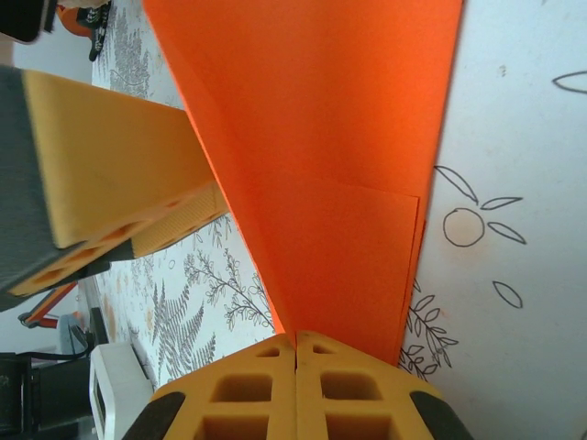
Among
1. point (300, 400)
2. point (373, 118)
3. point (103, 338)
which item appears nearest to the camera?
point (300, 400)

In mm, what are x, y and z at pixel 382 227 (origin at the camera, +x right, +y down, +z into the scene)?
(21, 2, 86)

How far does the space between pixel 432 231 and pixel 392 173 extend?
0.053 feet

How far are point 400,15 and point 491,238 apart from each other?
0.051 metres

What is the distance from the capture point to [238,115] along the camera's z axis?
93 mm

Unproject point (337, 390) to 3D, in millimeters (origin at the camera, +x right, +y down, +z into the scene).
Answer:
(9, 35, 74)

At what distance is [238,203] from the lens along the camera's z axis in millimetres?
90

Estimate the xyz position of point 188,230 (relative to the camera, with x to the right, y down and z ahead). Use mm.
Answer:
(-41, 4, 139)

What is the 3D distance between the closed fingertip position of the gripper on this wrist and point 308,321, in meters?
0.008

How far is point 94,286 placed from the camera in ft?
1.672

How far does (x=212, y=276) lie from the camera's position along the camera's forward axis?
0.172m

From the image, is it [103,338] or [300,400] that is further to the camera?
[103,338]

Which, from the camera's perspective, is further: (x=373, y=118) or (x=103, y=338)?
(x=103, y=338)

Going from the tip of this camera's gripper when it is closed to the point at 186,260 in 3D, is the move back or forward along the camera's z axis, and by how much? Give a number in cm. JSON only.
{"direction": "forward", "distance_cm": 10.6}

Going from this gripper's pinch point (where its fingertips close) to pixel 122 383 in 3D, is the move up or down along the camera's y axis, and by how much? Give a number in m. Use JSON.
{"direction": "down", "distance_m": 0.086}

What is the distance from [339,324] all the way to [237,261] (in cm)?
6.8

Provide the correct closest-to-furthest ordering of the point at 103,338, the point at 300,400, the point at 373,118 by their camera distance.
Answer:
the point at 300,400 → the point at 373,118 → the point at 103,338

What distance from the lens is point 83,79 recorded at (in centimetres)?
53.9

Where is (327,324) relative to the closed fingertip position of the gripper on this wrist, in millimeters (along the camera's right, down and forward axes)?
(8, -7, 1)

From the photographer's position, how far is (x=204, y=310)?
181mm

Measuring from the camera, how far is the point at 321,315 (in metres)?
0.095

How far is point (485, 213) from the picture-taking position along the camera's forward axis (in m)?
0.068

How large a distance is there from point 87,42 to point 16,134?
57.2 cm

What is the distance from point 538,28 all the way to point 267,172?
6.3 centimetres

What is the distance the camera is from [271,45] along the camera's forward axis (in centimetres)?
9.0

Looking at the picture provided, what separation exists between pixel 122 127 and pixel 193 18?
0.104 feet
